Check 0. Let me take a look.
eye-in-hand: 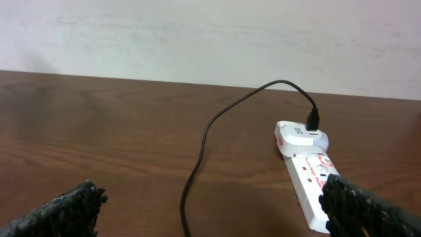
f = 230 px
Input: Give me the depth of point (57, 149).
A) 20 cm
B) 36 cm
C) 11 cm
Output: B
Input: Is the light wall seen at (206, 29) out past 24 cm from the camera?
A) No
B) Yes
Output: B
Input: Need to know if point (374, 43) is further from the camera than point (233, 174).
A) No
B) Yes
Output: B
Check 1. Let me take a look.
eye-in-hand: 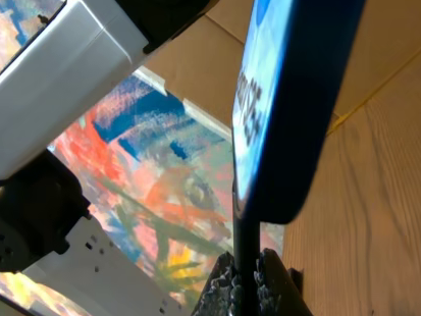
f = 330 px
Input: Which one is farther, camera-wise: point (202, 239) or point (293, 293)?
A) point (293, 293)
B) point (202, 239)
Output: B
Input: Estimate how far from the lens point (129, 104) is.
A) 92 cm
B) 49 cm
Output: A
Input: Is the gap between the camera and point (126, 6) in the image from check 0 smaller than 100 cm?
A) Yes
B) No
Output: A
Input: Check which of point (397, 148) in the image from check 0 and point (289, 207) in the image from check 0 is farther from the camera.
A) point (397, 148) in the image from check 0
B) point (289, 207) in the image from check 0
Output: A
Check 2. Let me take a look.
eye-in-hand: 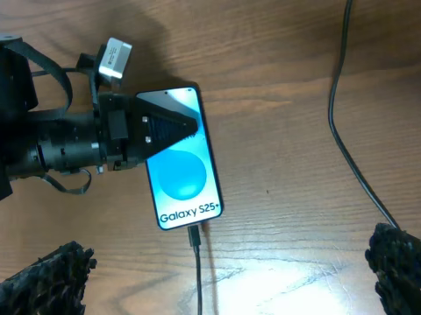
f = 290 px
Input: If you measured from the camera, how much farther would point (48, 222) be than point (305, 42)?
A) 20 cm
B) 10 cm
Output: B
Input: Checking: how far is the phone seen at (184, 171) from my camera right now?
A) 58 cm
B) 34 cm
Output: B
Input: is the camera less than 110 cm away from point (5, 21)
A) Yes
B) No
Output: A
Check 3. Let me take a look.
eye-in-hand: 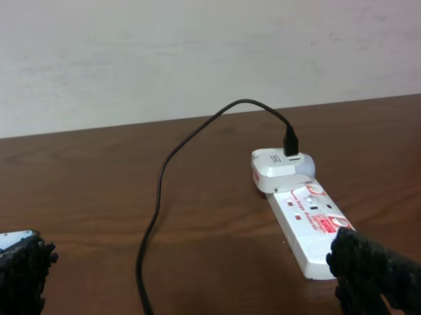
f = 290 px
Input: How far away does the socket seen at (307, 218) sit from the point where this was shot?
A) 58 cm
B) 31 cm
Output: B
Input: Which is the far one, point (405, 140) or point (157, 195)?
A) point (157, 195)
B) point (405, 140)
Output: B
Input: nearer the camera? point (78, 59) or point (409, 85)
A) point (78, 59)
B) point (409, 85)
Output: A
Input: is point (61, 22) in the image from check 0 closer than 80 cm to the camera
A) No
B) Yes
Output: B
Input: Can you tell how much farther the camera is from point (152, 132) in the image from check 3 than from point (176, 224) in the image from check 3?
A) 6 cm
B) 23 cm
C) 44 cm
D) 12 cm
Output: B
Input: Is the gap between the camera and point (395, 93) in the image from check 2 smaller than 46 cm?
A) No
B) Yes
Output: B
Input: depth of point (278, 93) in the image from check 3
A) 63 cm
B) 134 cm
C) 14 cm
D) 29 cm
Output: A
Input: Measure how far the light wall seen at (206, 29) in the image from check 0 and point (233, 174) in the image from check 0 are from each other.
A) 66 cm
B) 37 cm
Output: B
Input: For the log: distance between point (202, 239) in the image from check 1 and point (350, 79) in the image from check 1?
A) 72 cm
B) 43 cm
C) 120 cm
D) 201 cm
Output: A
